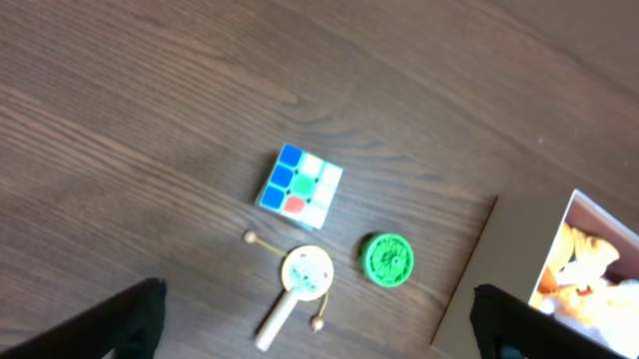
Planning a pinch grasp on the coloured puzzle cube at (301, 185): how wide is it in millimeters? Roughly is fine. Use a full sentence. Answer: The real width of the coloured puzzle cube at (301, 185) is roughly 56 mm.
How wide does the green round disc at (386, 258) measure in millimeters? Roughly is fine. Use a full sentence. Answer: Measured across, the green round disc at (386, 258) comes to 55 mm.
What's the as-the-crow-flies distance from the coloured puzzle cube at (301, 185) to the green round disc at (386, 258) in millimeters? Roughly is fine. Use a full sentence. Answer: In the real scene, the coloured puzzle cube at (301, 185) and the green round disc at (386, 258) are separated by 119 mm, point to point.
